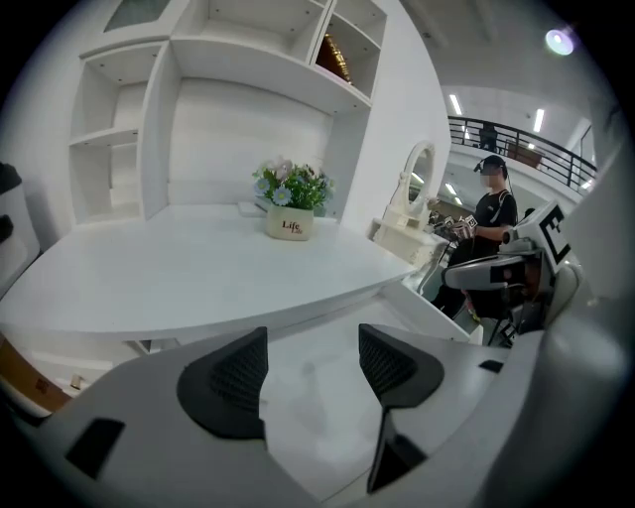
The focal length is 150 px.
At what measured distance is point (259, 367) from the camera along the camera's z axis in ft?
0.247

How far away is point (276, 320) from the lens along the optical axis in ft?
0.827

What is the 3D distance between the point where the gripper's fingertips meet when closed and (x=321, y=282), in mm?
130

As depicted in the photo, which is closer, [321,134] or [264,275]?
[264,275]

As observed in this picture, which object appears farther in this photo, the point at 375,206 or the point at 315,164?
the point at 375,206

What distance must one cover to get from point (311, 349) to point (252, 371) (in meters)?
0.219

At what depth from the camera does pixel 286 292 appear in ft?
0.659

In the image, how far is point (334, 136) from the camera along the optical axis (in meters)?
0.608

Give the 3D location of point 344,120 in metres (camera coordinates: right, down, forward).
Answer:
(0.136, -0.611, 0.540)

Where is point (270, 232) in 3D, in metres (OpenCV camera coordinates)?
(-0.106, -0.052, 0.344)

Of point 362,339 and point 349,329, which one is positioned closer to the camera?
point 362,339

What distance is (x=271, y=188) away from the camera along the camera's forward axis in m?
0.291

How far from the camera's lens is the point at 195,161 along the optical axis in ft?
1.393

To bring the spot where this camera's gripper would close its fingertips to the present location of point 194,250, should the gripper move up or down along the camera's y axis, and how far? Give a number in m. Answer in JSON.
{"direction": "up", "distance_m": 0.061}

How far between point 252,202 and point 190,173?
283 millimetres

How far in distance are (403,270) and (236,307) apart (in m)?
0.381

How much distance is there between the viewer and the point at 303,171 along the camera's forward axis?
312 millimetres

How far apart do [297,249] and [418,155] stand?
1.419 m

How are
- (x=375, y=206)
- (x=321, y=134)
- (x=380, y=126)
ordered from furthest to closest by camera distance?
(x=375, y=206) > (x=380, y=126) > (x=321, y=134)

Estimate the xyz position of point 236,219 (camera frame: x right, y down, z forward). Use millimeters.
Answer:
(-235, -104, 413)

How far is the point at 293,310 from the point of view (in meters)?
0.183

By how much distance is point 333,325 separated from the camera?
0.316m

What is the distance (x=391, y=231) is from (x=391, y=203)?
294mm

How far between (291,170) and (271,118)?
442 mm

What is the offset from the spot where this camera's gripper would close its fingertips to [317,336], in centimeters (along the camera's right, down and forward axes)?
(-0.4, 11.4, 17.1)

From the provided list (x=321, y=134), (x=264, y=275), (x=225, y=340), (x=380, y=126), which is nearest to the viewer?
(x=225, y=340)

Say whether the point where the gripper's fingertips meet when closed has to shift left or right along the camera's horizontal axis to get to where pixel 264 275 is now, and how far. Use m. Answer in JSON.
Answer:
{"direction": "left", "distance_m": 0.086}
